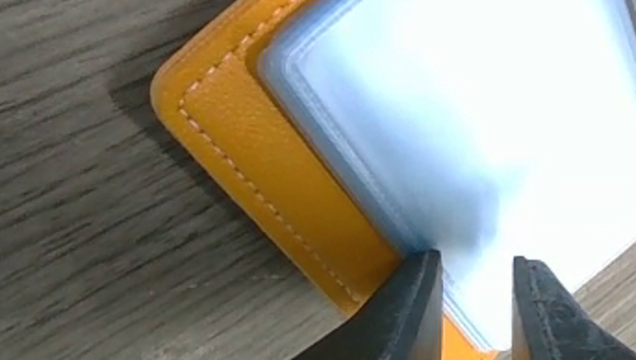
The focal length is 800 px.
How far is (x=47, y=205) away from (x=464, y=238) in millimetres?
69

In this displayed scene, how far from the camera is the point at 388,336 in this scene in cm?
10.0

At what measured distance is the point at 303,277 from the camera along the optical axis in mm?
141

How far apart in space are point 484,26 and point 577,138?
0.036m

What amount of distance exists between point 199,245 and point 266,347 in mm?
26

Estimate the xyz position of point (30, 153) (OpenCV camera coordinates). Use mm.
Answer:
(-35, -3, 110)

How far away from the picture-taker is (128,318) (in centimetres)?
12.7

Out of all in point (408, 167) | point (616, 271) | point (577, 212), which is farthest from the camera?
point (616, 271)

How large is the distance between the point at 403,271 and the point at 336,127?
28 mm

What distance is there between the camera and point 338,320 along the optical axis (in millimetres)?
149

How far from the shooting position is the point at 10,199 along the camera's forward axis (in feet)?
0.364

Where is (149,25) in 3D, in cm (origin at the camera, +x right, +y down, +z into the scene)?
(-2.1, -2.0, 11.0)

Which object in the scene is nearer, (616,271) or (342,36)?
(342,36)

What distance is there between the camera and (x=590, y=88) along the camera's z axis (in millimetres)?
143

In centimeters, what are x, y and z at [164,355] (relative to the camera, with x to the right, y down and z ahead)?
(-2.3, 2.7, 13.3)

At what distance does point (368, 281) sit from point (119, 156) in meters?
0.047

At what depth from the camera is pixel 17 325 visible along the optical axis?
0.119 metres

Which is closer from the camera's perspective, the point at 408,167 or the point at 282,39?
the point at 282,39

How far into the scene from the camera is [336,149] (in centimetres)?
12.1

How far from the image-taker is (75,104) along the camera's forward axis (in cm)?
11.0

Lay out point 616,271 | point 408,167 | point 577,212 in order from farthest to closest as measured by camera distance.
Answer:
point 616,271 > point 577,212 > point 408,167

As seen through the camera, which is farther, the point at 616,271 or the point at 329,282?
the point at 616,271
